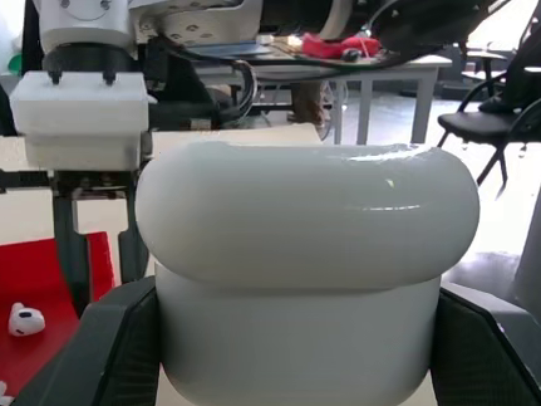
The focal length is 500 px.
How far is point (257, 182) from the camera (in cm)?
7.3
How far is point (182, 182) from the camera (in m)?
0.074
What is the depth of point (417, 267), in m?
0.075
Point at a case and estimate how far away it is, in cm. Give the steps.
Position in the image: (304, 292)
Edges: (156, 275), (440, 282)
Size in the image = sqrt((440 - 156)^2 + (282 - 275)^2) = 284 px
Physical size ≈ 4.9 cm
Distance from the camera = focal length * physical size / size in the image = 500 * 4.9 / 284 = 8.6 cm
